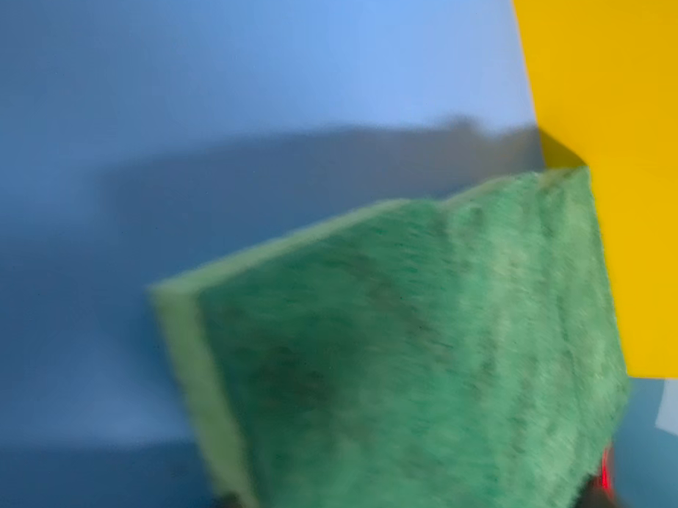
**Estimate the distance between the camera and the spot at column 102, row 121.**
0.091 m or so.

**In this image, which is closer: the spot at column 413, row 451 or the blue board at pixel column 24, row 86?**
The blue board at pixel column 24, row 86 is in front.

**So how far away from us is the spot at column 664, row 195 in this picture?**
It's 0.208 m away.

